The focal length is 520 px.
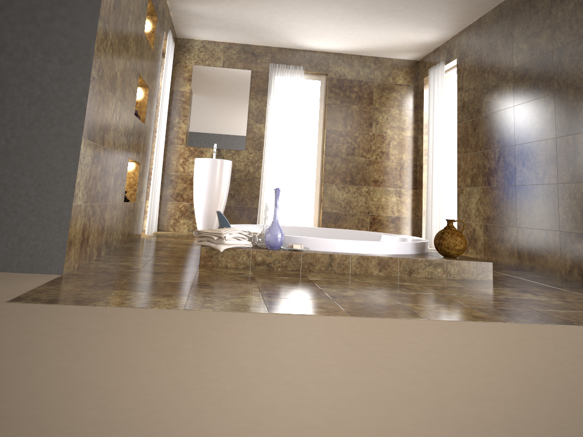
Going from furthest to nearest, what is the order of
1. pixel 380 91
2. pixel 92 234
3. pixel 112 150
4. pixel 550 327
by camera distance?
1. pixel 380 91
2. pixel 112 150
3. pixel 92 234
4. pixel 550 327

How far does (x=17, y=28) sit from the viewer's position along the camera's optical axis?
106 inches

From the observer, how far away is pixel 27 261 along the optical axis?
2764 millimetres

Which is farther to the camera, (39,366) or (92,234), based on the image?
(92,234)

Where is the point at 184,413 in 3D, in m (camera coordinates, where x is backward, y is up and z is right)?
(-1.18, -0.39, -0.22)

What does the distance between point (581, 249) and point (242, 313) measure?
9.21 ft

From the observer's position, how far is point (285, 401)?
1.29 metres

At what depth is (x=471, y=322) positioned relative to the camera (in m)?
2.30

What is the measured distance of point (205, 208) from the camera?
6.25 metres

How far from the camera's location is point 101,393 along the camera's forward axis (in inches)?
49.4

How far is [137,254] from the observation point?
12.9ft

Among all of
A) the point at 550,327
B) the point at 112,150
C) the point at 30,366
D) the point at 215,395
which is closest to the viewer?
the point at 215,395

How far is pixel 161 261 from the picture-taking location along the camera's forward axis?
3.61m

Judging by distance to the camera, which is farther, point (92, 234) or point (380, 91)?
point (380, 91)

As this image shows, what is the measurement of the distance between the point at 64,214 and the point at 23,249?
0.26 meters

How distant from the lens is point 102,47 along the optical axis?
2913 millimetres

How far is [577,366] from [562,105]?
2836mm

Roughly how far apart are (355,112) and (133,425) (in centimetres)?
613

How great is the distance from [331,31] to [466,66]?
1.60 m

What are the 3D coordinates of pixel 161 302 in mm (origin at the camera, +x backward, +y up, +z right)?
(-2278, -335, -539)

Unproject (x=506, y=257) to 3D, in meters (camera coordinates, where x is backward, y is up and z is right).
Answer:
(-4.84, -0.33, 1.92)

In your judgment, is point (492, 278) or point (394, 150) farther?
point (394, 150)

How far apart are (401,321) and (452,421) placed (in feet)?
3.29
